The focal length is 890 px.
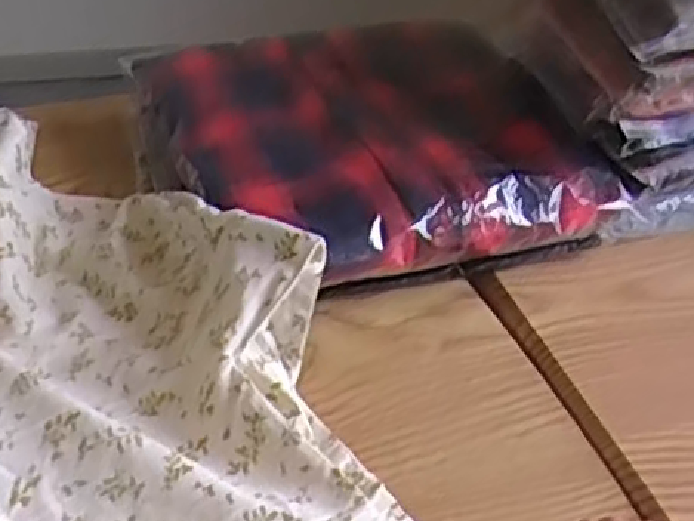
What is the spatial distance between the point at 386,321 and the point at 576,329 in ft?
0.380

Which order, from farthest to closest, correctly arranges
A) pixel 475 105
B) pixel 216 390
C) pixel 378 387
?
pixel 475 105 → pixel 378 387 → pixel 216 390

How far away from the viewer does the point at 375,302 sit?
55.9cm

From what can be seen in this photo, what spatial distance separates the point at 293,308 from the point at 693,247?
0.308 metres

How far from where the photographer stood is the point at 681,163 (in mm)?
593

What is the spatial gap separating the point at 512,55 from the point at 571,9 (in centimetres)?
9.6

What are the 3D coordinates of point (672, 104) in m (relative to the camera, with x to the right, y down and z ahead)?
(0.215, -0.103, 0.599)

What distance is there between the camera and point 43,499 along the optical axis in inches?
16.39

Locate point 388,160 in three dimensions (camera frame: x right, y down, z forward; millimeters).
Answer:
(26, -62, 554)

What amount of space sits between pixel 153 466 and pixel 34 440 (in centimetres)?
6.3

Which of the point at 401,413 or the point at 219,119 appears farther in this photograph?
the point at 219,119

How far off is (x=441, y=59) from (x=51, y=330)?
354 millimetres

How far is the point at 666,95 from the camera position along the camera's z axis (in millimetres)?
579

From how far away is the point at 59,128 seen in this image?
0.696 meters

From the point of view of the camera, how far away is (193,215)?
511mm

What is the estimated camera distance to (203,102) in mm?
589

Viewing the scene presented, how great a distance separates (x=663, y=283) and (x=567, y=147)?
11.2cm

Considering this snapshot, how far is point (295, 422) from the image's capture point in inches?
17.91

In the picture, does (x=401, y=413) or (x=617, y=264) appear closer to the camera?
(x=401, y=413)

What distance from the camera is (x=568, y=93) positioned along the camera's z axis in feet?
2.087

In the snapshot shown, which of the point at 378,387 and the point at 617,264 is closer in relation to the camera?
the point at 378,387

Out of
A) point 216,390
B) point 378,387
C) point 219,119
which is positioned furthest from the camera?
point 219,119

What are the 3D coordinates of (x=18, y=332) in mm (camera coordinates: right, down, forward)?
(-183, 40, 491)
